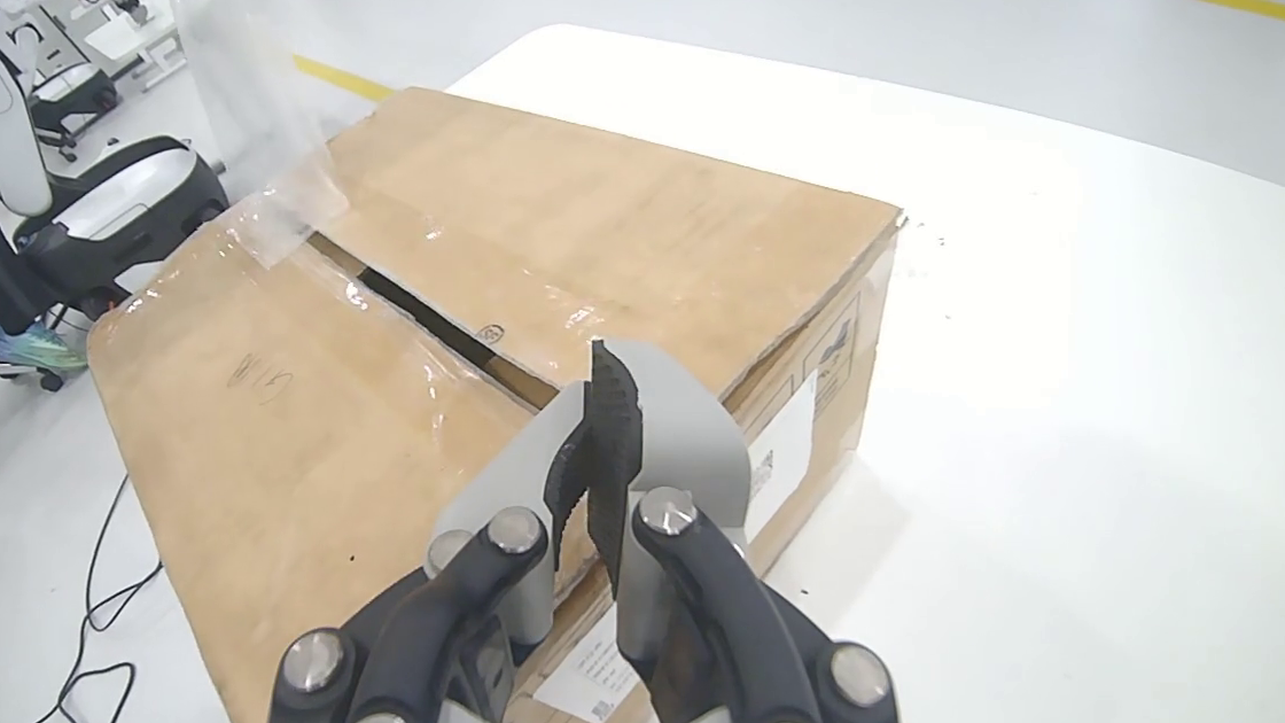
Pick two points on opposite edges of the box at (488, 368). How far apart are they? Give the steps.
Real size ≈ 27.2 cm
Opposite edges: (144, 506), (891, 207)
Size in pixels = √((891 - 144)² + (506 - 207)²) = 805 px
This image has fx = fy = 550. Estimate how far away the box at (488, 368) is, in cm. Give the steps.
Distance from the camera = focal length × real size / size in pixels = 550 × 27.2 / 805 = 18.6 cm
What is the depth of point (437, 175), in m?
0.255
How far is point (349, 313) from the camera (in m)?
0.218
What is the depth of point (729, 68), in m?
0.546
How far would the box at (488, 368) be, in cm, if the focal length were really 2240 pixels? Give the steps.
Distance from the camera = focal length × real size / size in pixels = 2240 × 27.2 / 805 = 75.7 cm
